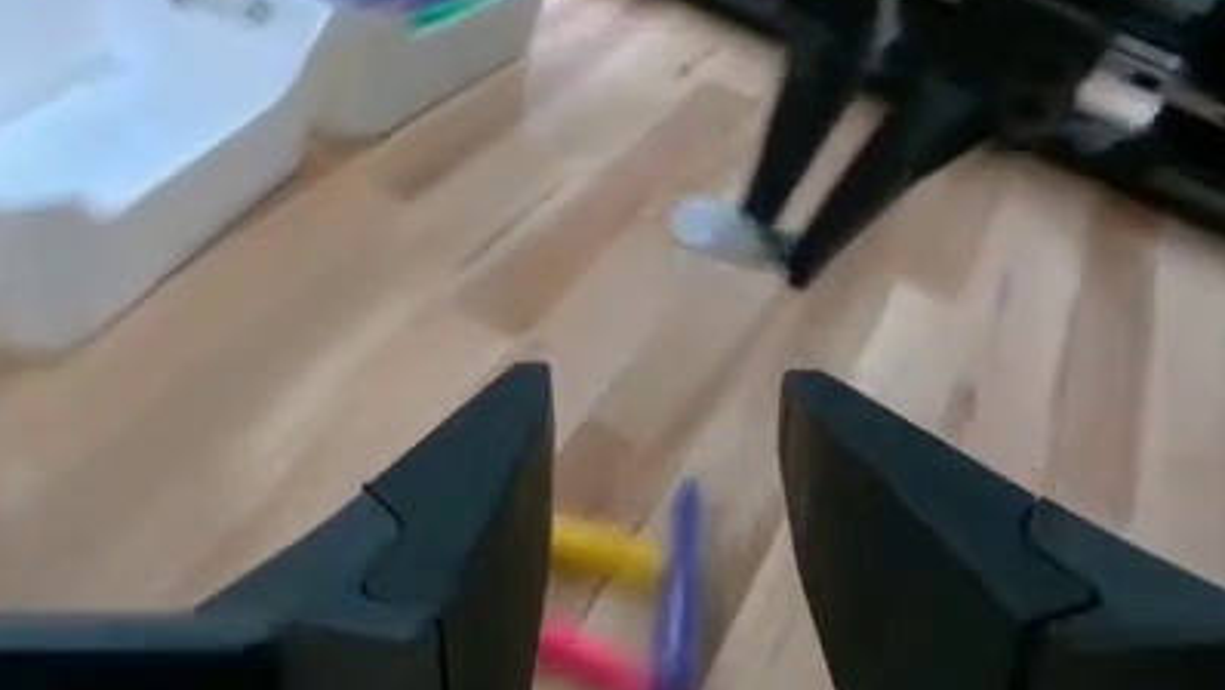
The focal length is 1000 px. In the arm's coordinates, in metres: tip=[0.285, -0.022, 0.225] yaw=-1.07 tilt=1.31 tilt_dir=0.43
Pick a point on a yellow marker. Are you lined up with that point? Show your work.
Yellow marker: at (604, 549)
Spot straight below the gripper: below the picture
Gap right in the picture: about 0.048 m
Gap up in the picture: about 0.147 m
Picture right, in the arm's axes = (cos(yaw), sin(yaw)) = (cos(-1.07), sin(-1.07)) = (0.480, -0.877)
Picture up, in the arm's axes = (-sin(yaw), cos(yaw)) = (0.877, 0.480)
Move = gap right * picture right + gap up * picture up = 0.048 * (0.480, -0.877) + 0.147 * (0.877, 0.480) = (0.152, 0.028) m
Target = tip + move = (0.285, -0.022) + (0.152, 0.028) = (0.437, 0.006) m
Length of the move = sqrt(0.152^2 + 0.028^2) = 0.155 m
Lined up (within 0.02 m)? 0.155 >= 0.02, so no
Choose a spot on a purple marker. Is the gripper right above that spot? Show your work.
Purple marker: at (672, 657)
Spot straight below the gripper: below the picture
Gap right in the picture: about 0.073 m
Gap up in the picture: about 0.113 m
Picture right, in the arm's axes = (cos(yaw), sin(yaw)) = (cos(-1.07), sin(-1.07)) = (0.480, -0.877)
Picture up, in the arm's axes = (-sin(yaw), cos(yaw)) = (0.877, 0.480)
Move = gap right * picture right + gap up * picture up = 0.073 * (0.480, -0.877) + 0.113 * (0.877, 0.480) = (0.134, -0.010) m
Target = tip + move = (0.285, -0.022) + (0.134, -0.010) = (0.419, -0.032) m
Length of the move = sqrt(0.134^2 + (-0.010)^2) = 0.134 m
Lined up (within 0.02 m)? 0.134 >= 0.02, so no
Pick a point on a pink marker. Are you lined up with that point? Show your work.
Pink marker: at (583, 657)
Spot straight below the gripper: below the picture
Gap right in the picture: about 0.043 m
Gap up in the picture: about 0.108 m
Picture right, in the arm's axes = (cos(yaw), sin(yaw)) = (cos(-1.07), sin(-1.07)) = (0.480, -0.877)
Picture up, in the arm's axes = (-sin(yaw), cos(yaw)) = (0.877, 0.480)
Move = gap right * picture right + gap up * picture up = 0.043 * (0.480, -0.877) + 0.108 * (0.877, 0.480) = (0.115, 0.014) m
Target = tip + move = (0.285, -0.022) + (0.115, 0.014) = (0.400, -0.008) m
Length of the move = sqrt(0.115^2 + 0.014^2) = 0.116 m
Lined up (within 0.02 m)? 0.116 >= 0.02, so no
